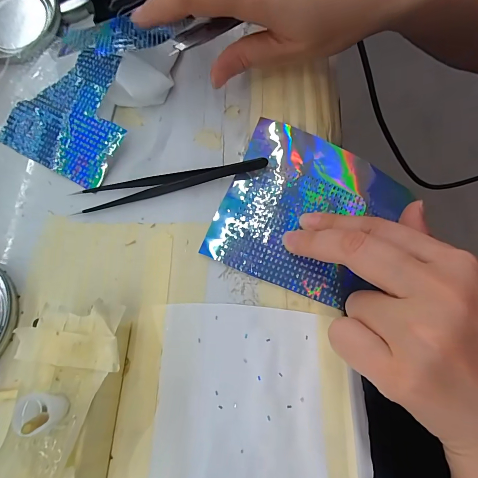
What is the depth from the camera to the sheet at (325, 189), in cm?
19.9
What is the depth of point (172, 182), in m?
0.197
